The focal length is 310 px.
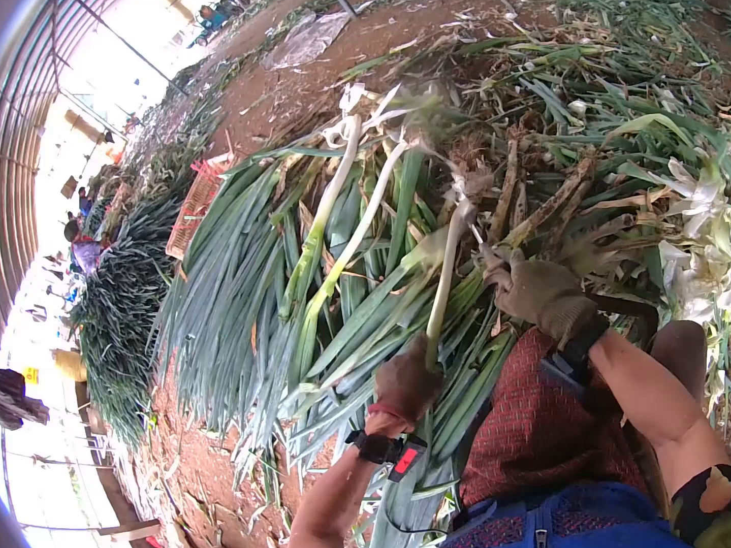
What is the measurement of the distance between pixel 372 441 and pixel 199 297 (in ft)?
2.05

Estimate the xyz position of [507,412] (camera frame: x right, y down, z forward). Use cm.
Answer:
(18.1, 18.6, 35.6)

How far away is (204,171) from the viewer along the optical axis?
1445 mm

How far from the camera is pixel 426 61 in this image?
134.9 cm

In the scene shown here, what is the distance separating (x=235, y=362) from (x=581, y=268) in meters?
0.83

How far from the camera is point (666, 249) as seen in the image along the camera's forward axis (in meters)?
0.36

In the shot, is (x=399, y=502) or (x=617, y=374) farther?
(x=399, y=502)

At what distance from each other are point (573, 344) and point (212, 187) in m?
1.68

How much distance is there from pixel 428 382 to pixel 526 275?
19.2 cm

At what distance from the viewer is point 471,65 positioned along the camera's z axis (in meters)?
1.19

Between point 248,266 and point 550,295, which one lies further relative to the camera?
point 248,266

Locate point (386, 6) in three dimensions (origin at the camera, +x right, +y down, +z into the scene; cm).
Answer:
(3.7, -211.9, 181.3)

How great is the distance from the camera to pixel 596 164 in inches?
18.58

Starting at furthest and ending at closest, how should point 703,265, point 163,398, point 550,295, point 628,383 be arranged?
point 163,398, point 703,265, point 550,295, point 628,383

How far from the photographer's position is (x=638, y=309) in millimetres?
439

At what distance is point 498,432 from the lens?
35.6cm

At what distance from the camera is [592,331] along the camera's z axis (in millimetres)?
264

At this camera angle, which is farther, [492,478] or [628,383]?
[492,478]

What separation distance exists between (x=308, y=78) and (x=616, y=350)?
2318 mm

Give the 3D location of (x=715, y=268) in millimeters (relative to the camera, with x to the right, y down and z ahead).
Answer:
(672, -15, 317)

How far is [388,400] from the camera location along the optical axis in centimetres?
37.8

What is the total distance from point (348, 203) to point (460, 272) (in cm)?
27.5

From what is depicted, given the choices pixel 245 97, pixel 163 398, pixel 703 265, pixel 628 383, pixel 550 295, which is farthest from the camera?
pixel 245 97
